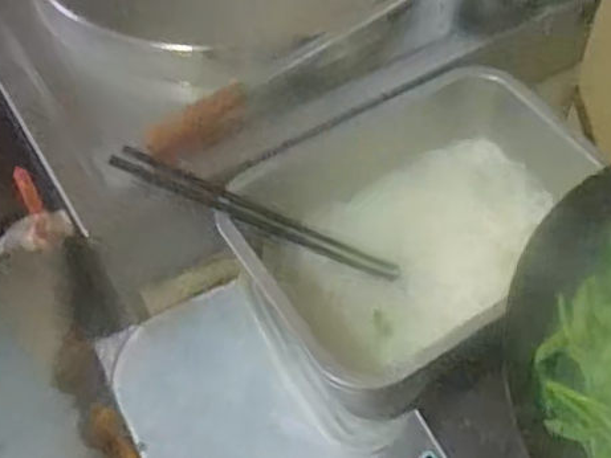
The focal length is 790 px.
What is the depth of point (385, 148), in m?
0.756
